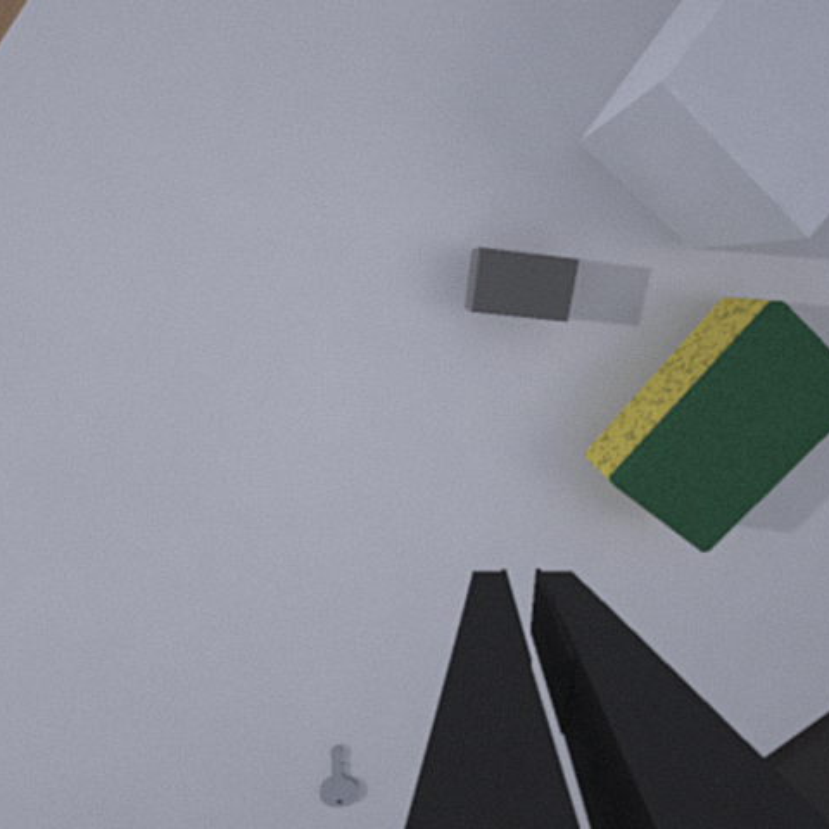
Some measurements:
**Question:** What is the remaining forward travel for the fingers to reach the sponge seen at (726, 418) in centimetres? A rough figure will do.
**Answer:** 10

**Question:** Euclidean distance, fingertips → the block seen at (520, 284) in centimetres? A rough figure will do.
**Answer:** 13

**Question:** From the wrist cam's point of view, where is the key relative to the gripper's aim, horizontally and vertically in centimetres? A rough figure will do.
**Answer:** left: 8 / down: 24

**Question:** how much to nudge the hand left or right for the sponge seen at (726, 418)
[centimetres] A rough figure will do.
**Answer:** right: 11

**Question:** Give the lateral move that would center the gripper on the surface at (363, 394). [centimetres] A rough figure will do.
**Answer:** left: 5

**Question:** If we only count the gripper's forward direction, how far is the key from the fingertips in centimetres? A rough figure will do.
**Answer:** 12

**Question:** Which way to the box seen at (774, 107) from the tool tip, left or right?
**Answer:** right

